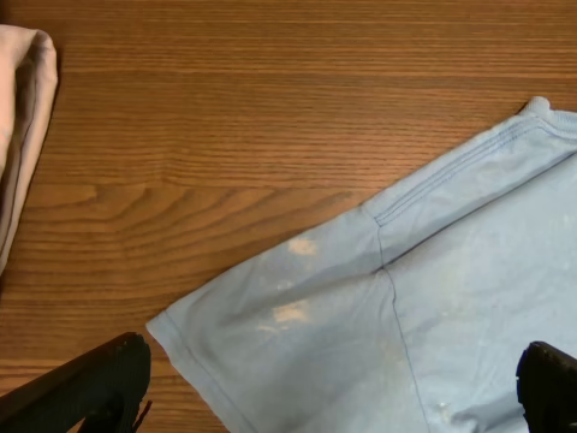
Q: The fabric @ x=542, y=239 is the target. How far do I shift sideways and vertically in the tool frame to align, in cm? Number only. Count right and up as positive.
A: 15.4, -7.1
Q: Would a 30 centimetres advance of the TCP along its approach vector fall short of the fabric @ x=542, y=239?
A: No.
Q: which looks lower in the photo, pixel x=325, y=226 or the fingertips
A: The fingertips.
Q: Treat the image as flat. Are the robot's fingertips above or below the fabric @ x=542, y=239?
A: Below.
